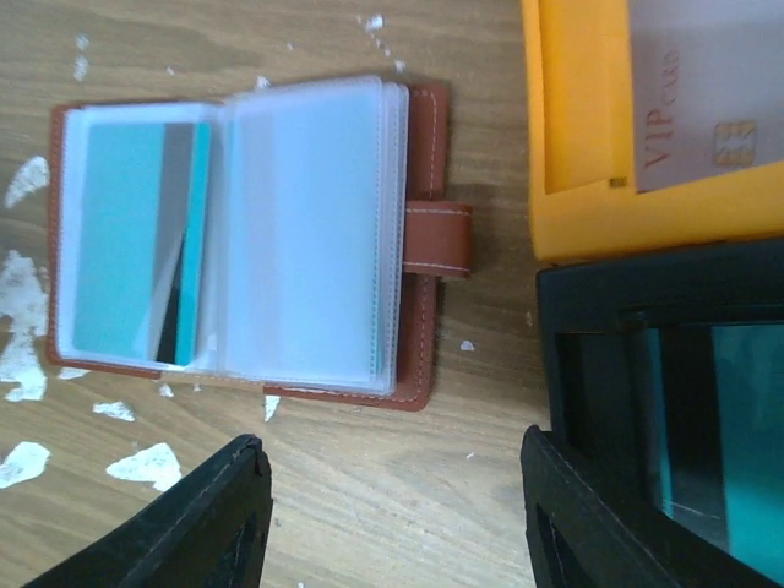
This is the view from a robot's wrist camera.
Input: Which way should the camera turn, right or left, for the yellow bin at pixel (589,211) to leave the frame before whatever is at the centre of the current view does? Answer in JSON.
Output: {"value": "left"}
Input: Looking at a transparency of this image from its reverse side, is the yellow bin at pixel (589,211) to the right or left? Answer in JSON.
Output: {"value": "left"}
